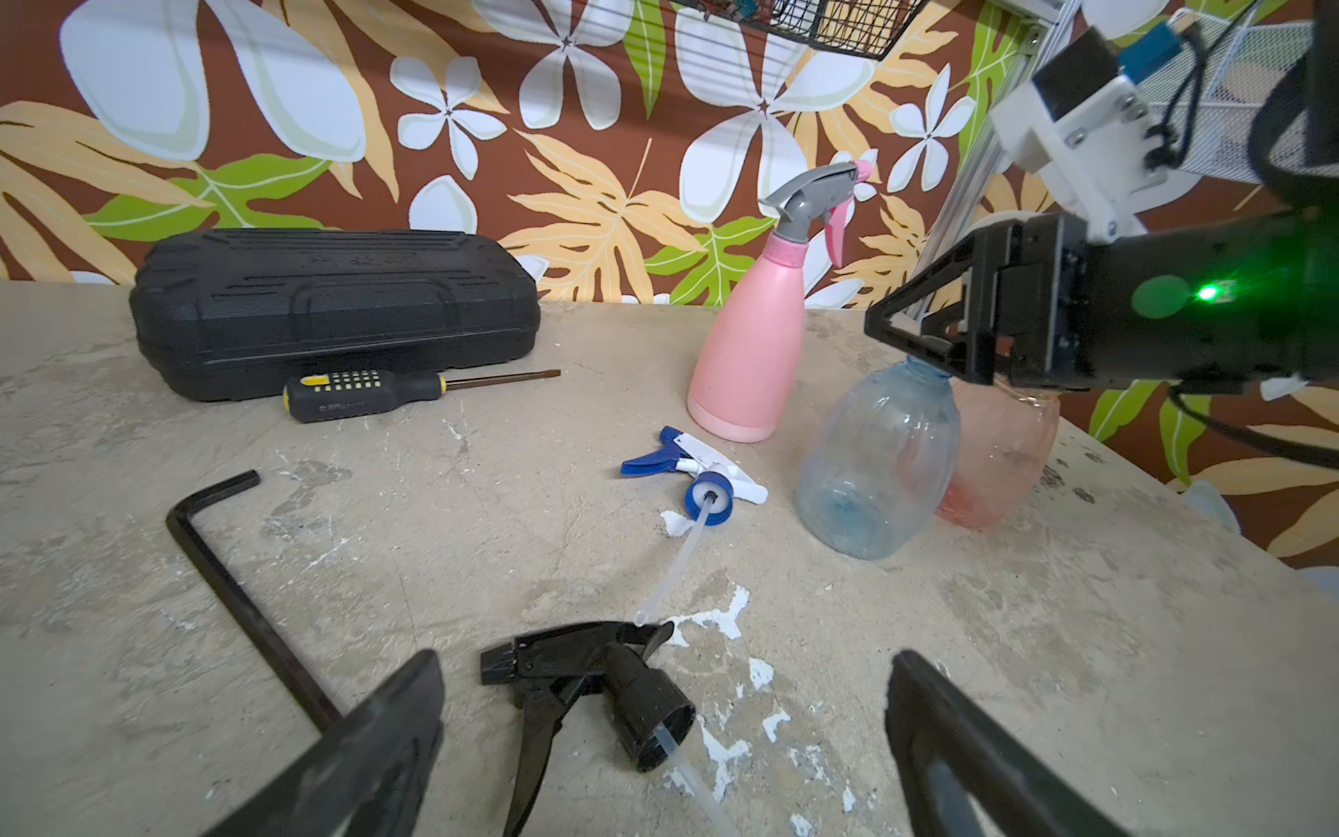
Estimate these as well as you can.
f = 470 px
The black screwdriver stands 28 millimeters high.
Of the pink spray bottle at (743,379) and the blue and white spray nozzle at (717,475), the pink spray bottle is taller.
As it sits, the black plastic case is 69 millimeters tall.
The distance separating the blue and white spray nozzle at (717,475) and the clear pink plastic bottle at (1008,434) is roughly 212 millimeters.
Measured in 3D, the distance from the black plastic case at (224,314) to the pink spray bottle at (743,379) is 339 millimeters.
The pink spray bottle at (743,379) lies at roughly 369 millimeters from the camera.
